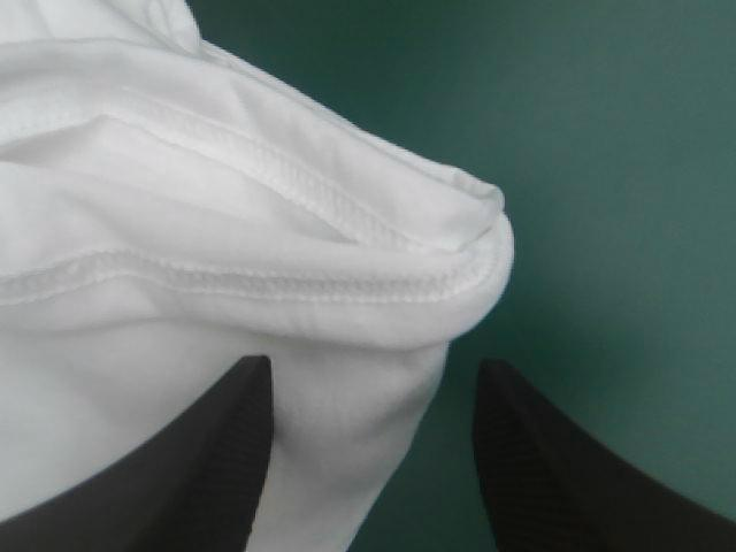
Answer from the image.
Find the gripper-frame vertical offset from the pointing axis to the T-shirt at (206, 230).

Up: 3 cm.

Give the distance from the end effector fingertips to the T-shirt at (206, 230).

About 5 cm.

